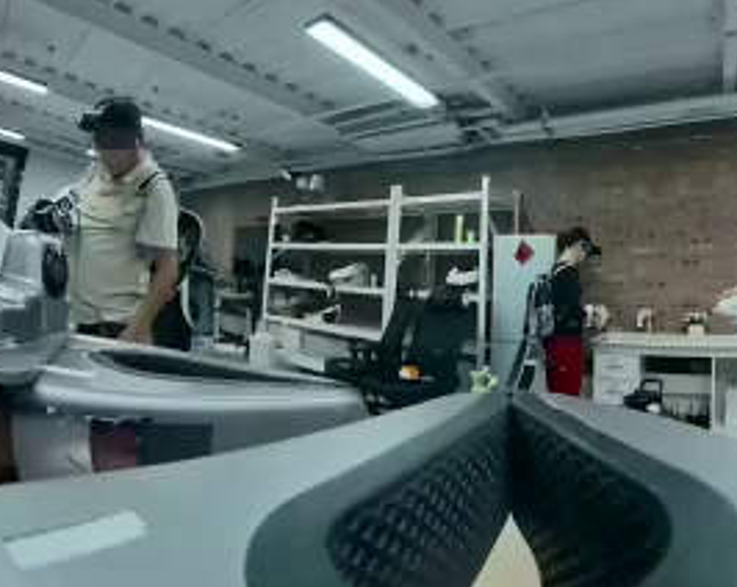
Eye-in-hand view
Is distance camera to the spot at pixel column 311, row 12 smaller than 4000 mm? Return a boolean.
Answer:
True
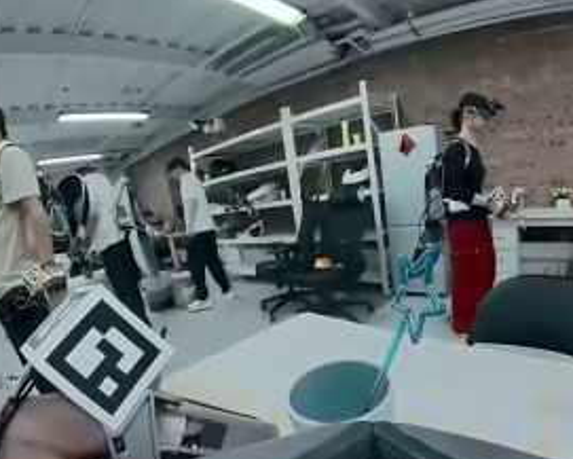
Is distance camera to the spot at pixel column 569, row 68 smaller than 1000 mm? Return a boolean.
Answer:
False
